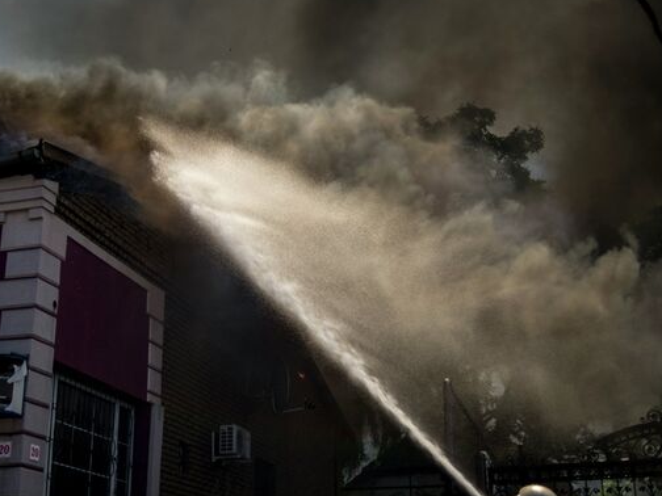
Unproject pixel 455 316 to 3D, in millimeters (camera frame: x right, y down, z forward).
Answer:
(2270, 1266, 16720)

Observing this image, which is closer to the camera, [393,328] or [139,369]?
[139,369]

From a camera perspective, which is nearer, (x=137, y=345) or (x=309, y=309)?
(x=137, y=345)

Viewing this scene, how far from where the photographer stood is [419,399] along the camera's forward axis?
61.1 ft

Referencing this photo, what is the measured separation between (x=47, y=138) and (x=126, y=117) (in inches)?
49.6

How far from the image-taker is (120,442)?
10.7 meters

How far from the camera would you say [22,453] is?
8.37 meters

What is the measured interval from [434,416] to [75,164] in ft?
41.1

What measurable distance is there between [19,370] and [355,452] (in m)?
16.5

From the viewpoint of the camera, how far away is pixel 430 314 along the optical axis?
16.4 meters

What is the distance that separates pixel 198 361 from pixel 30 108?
4145 mm

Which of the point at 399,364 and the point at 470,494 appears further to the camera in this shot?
the point at 399,364

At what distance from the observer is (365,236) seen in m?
14.7

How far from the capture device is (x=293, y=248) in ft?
42.4

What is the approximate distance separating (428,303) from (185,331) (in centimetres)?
541

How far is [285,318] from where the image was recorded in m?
13.6

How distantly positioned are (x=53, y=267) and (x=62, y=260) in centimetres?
21

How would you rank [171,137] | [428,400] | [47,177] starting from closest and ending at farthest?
[47,177], [171,137], [428,400]

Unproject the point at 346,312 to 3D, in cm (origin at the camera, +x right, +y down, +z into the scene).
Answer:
(23, 101, 1409)

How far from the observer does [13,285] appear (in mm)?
8971

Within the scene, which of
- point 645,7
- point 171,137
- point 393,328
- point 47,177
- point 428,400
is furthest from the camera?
point 428,400

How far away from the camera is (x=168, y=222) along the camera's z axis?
462 inches

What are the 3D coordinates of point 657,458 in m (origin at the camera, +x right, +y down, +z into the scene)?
(3.76, 2.44, 10.66)
